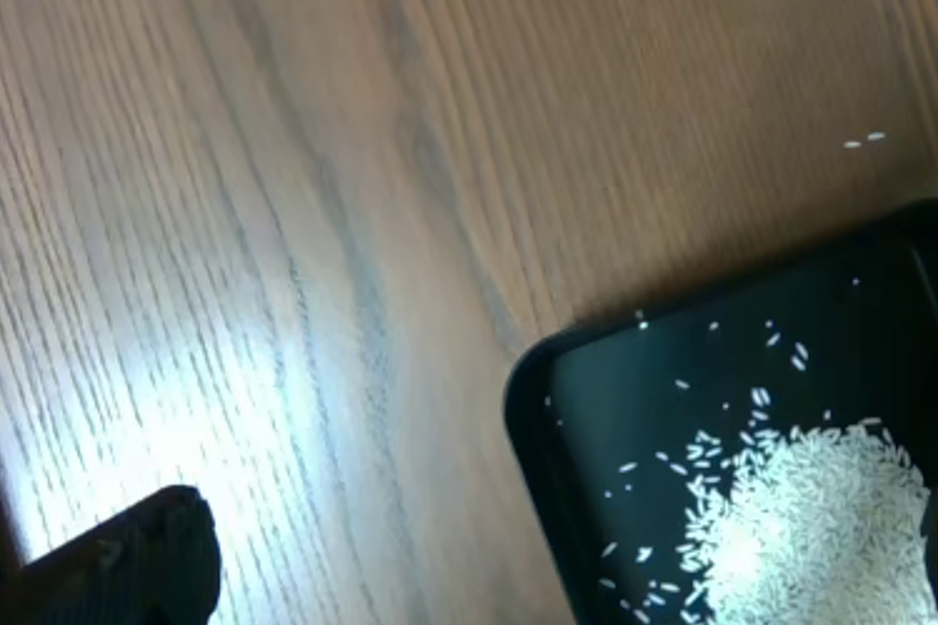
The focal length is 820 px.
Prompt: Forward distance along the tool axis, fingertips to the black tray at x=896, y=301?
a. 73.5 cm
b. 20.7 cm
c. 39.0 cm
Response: b

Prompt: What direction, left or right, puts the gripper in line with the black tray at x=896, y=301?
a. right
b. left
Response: a

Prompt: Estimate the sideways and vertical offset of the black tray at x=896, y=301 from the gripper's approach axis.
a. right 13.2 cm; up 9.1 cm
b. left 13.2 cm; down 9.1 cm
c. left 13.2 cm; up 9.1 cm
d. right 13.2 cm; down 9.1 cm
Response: d

